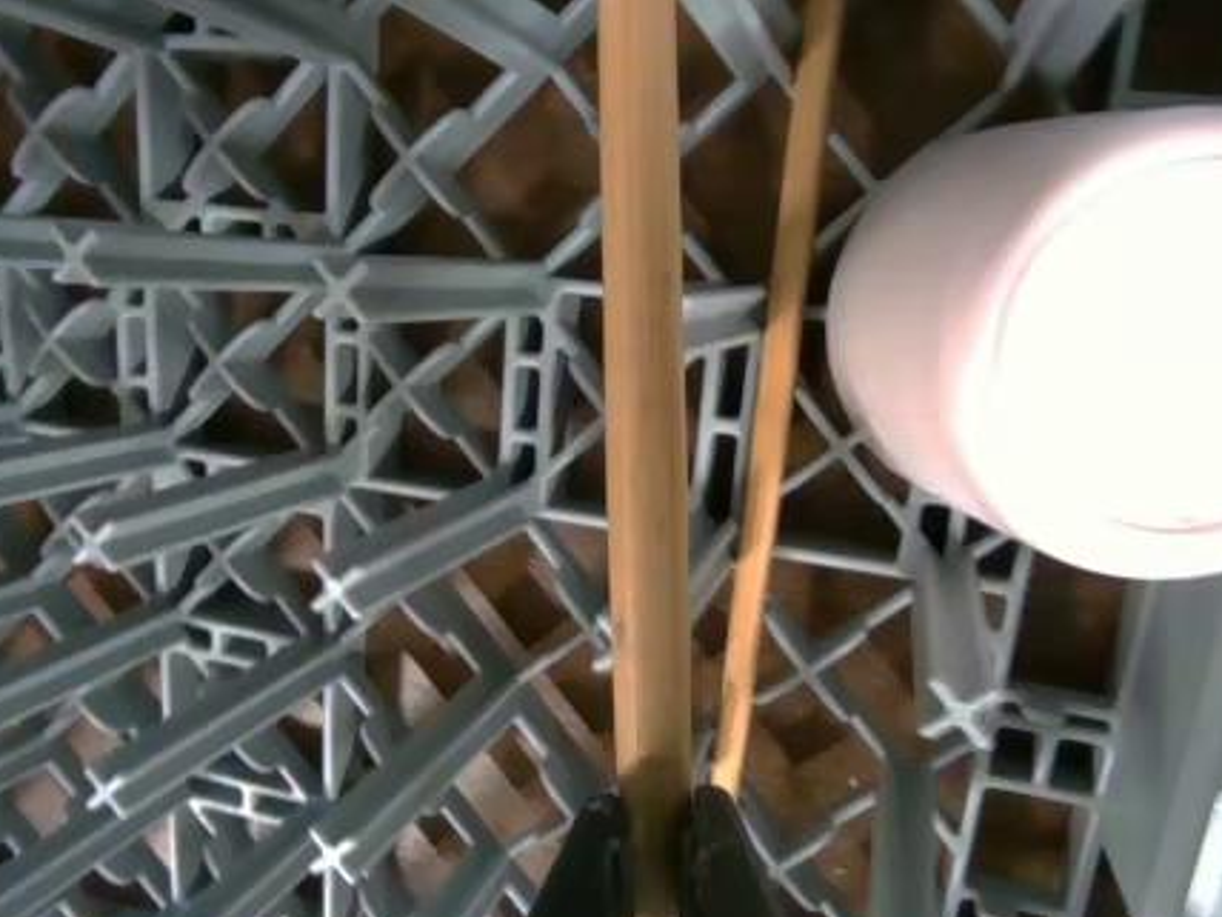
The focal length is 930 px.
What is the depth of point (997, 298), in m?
0.112
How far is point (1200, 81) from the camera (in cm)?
18.2
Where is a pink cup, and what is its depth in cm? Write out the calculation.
Position in the image: (1129, 338)
Edge pixels: (1117, 114), (1151, 578)
Span in pixels = sqrt((1151 - 1117)^2 + (578 - 114)^2) = 465 px
True span: about 5.7 cm
Depth = focal length * true span / span in pixels = 930 * 5.7 / 465 = 11.4 cm
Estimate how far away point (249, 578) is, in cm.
25.3
